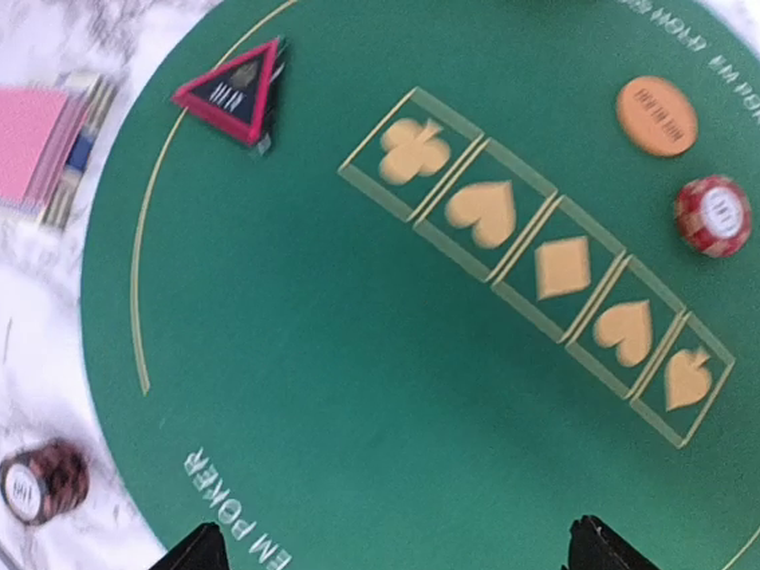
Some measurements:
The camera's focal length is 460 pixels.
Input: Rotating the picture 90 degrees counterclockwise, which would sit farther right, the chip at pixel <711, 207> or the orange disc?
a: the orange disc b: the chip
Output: b
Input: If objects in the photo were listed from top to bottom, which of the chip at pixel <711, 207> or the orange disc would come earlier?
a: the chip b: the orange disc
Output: b
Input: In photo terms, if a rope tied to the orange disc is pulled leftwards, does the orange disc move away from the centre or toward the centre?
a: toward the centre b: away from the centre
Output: a
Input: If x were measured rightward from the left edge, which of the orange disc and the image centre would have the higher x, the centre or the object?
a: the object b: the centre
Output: a
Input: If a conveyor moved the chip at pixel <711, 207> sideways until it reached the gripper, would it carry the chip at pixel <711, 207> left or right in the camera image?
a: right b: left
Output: b
